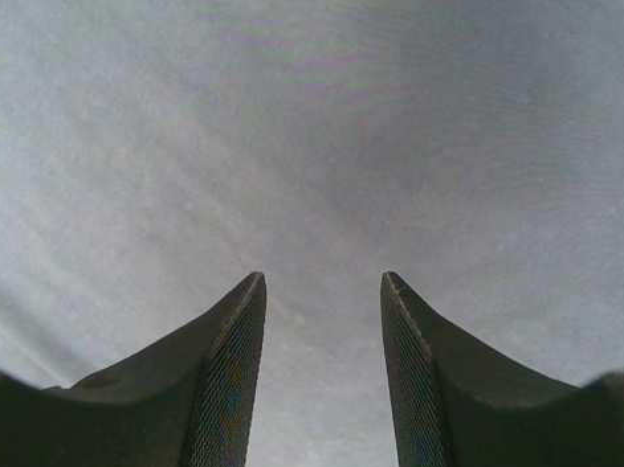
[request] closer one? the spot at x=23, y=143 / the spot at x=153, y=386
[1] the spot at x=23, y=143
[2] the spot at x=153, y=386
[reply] 2
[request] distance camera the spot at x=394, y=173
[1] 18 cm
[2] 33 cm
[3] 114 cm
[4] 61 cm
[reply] 1
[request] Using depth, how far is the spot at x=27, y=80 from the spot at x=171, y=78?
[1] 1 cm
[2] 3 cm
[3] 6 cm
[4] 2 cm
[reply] 3
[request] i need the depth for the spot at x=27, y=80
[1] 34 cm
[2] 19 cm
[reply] 2
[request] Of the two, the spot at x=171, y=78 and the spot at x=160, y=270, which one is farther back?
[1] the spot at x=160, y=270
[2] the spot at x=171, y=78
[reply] 1
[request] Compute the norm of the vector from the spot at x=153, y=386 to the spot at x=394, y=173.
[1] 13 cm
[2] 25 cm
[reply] 1
